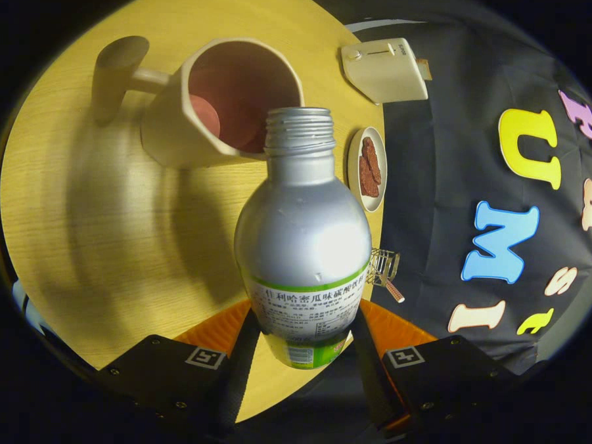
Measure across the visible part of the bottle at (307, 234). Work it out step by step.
Actual span ≈ 5.8 cm
Endpoints: (236, 259), (365, 215)
Apparent span = sqrt((365 - 236)^2 + (259 - 215)^2) = 136 px
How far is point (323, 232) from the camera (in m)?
0.077
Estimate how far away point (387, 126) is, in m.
0.696
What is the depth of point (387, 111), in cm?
68.3
